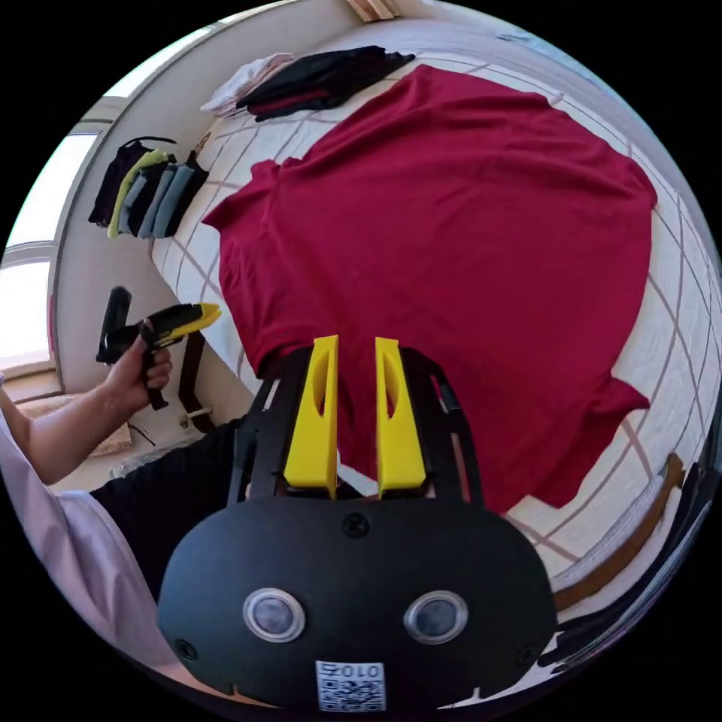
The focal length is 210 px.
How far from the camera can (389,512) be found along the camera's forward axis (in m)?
0.047

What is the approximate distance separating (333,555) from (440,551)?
26mm

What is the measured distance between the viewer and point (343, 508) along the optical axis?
0.158 ft

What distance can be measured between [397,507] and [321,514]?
0.79 inches

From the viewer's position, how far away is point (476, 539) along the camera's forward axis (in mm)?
40

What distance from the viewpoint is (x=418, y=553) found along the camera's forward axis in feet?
0.127

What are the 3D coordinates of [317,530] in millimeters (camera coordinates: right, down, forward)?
(-11, 41, 43)

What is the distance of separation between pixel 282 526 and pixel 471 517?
0.050 m

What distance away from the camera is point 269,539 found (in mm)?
40

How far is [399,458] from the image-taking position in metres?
0.068

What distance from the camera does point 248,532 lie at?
0.041 m

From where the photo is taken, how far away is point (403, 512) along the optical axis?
0.047 metres

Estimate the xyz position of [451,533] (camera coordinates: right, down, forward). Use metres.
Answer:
(0.023, 0.043, 0.042)

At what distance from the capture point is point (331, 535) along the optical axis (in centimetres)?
4.3

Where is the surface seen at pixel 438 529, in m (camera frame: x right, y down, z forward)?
(0.020, 0.041, 0.043)
